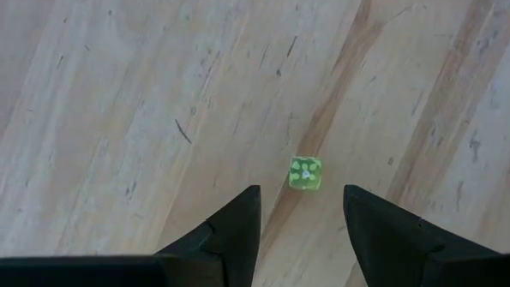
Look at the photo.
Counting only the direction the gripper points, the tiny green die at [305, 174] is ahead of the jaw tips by 0.022 m.
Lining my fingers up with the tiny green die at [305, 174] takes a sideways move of 0.003 m to the right.
